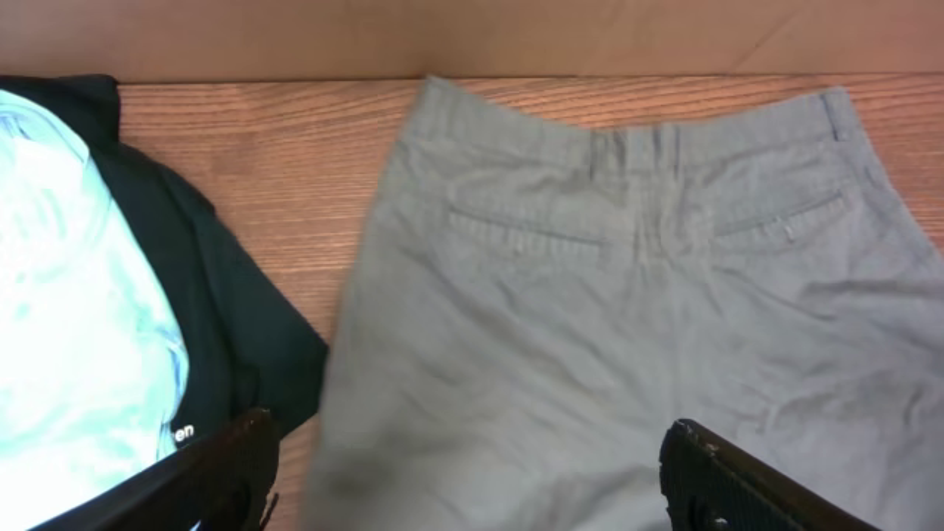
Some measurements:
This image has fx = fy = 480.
**Check: the cloth at x=617, y=280 lies to the left of the end effector?**
nope

**Work out how much the end effector should move sideways and vertically to point at the waistband at x=453, y=115.**
Correction is 18 millimeters left and 6 millimeters up.

**How much more forward travel do the fingers need to be level with the waistband at x=453, y=115?**
365 millimeters in the pointing direction.

**How far forward must the end effector still travel before its fingertips draw even with the cloth at x=617, y=280?**
291 millimeters or so.

